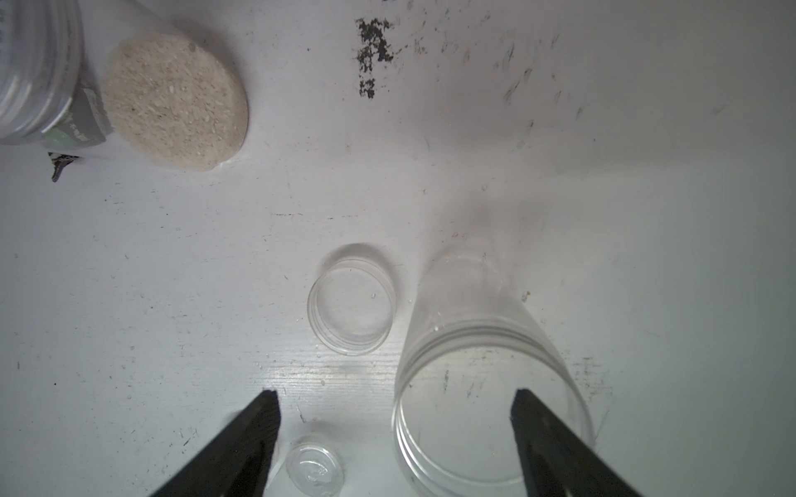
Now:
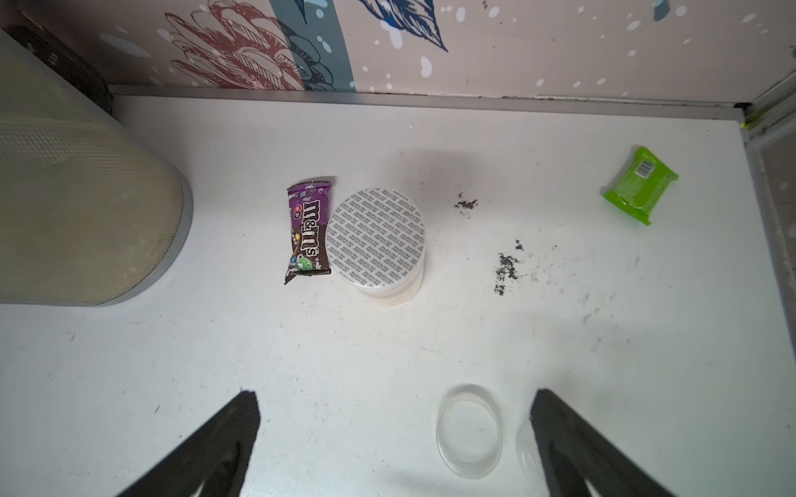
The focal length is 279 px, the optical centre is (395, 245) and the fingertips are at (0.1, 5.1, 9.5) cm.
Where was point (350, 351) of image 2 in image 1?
[188, 246]
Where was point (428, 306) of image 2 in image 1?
[268, 151]
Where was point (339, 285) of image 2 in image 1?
[141, 161]
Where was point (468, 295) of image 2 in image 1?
[322, 113]
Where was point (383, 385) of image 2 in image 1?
[243, 276]
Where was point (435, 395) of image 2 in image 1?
[309, 270]
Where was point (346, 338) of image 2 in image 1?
[177, 231]
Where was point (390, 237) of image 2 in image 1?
out of view
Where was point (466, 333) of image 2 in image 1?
[331, 174]
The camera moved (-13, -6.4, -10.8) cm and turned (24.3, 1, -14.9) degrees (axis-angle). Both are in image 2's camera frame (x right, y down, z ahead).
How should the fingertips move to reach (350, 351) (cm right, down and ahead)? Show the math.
Match in image 1: (188, 246)
Lens distortion: small
Corrected for the turn = (188, 246) rotated by (-24.3, -1, 14.9) degrees = (160, 310)
Parallax in x = 160 − 350 = -190 px
Pixels from centre = 160 − 395 = -235 px
Depth = (focal length × move right − pixels from centre × move ahead) ÷ parallax = (279 × (-13) − (-235) × (-10.8)) ÷ (-190) = (-3627 − 2538) ÷ (-190) = -6165 ÷ (-190) = 32.4 cm
Right of the camera ≈ -5.3 cm
Down from the camera ≈ 11.6 cm
From the fingertips = (right, down, depth) − fingertips = (-5.3, 11.6, 32.4) − (0.1, 5.1, 9.5) = (-5.4, 6.5, 22.9) cm
Between the fingers? no
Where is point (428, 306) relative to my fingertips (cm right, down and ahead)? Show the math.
Match in image 1: (268, 151)
Lens distortion: small
Corrected for the turn = (268, 151) rotated by (-24.3, -1, 14.9) degrees = (283, 243)
Parallax in x = 283 − 428 = -145 px
Pixels from centre = 283 − 395 = -112 px
Depth = (focal length × move right − pixels from centre × move ahead) ÷ parallax = (279 × (-13) − (-112) × (-10.8)) ÷ (-145) = (-3627 − 1209.6) ÷ (-145) = -4836.6 ÷ (-145) = 33.4 cm
Right of the camera ≈ 3.9 cm
Down from the camera ≈ 6.8 cm
From the fingertips = (right, down, depth) − fingertips = (3.9, 6.8, 33.4) − (0.1, 5.1, 9.5) = (3.8, 1.7, 23.9) cm
Between the fingers? no
